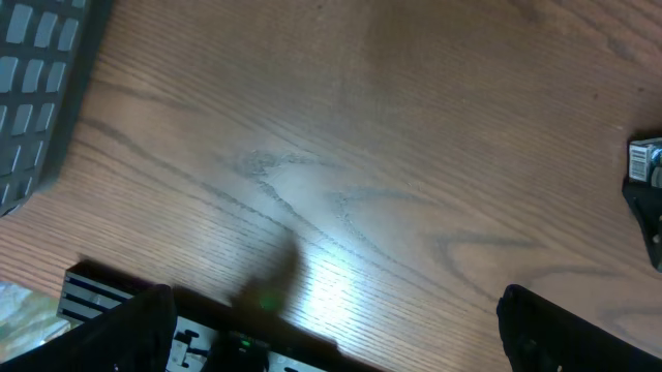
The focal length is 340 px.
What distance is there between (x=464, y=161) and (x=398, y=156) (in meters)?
0.064

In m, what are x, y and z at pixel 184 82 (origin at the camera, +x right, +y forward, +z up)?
(-0.143, 0.320, 0.101)

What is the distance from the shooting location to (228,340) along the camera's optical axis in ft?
1.153

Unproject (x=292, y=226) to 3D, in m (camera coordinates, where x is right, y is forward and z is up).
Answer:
(-0.043, 0.348, -0.041)

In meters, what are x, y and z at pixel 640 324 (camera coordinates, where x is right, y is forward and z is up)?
(0.326, 0.353, -0.147)

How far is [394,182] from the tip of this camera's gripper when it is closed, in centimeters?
24.8

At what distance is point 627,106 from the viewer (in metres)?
0.306

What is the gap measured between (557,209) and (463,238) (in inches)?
3.71

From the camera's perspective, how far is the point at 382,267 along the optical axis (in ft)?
1.160

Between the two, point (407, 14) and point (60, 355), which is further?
point (407, 14)

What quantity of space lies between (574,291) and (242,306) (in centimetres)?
35.6

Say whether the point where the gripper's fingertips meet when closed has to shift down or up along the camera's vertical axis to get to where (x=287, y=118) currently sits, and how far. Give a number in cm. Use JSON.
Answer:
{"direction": "up", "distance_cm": 10.0}

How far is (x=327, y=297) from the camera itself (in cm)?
36.5

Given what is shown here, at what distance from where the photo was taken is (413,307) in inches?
14.27

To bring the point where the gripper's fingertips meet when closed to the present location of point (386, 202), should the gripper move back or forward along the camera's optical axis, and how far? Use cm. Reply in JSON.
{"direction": "forward", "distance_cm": 24.2}

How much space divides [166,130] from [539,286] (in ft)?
1.362

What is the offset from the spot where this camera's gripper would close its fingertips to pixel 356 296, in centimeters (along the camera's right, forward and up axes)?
(2.6, 26.7, -8.4)

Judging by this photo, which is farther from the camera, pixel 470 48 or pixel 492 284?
pixel 492 284

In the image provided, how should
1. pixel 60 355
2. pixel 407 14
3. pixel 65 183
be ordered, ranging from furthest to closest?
pixel 65 183 → pixel 407 14 → pixel 60 355

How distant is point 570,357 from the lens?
6.4 centimetres

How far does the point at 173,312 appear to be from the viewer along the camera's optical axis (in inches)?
3.87

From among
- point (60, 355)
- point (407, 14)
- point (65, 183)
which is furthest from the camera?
point (65, 183)

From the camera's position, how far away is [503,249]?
34.2 cm

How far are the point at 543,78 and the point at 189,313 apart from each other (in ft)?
1.386

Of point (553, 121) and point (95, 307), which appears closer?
point (553, 121)

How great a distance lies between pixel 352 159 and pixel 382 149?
0.031m

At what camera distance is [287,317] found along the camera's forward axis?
1.223ft
